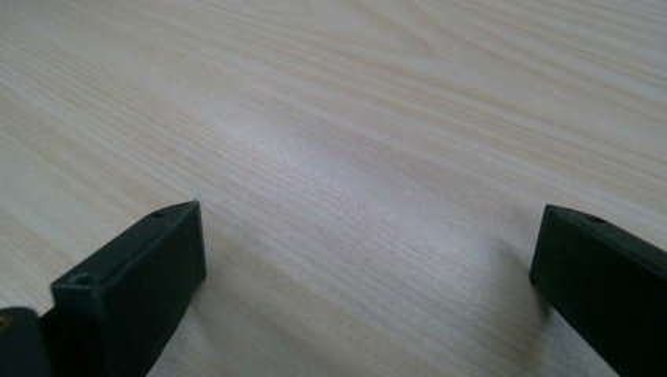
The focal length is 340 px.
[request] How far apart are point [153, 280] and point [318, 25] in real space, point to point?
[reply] 12.5 cm.
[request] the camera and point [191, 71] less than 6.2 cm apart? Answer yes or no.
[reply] No.
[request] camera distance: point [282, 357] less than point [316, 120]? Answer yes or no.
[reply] Yes.
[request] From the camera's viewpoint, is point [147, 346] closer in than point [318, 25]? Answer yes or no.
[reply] Yes.
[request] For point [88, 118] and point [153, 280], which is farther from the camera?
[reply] Point [88, 118].
